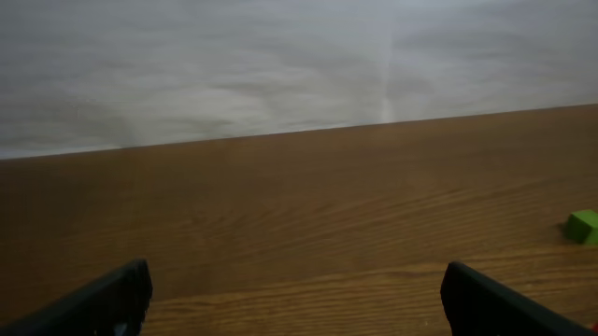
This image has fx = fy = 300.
**Forward gap along the gripper's pointing direction between gripper tips and the green cube at pixel 582,223? Report lengths in mm. Reply in plain English.**
About 216 millimeters along the axis.

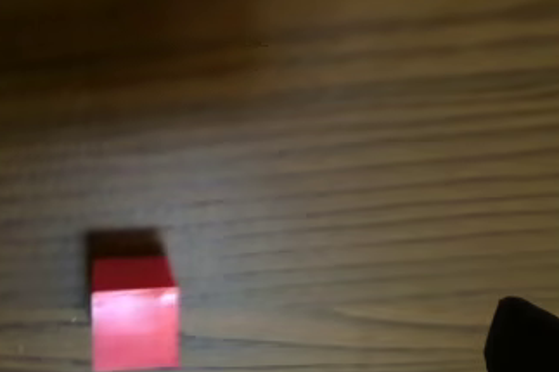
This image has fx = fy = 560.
**Forward gap along the gripper's pointing direction between gripper tips and the red cube at pixel 132,279? Report lengths in mm. Reply in plain English.**
About 63 millimeters along the axis.

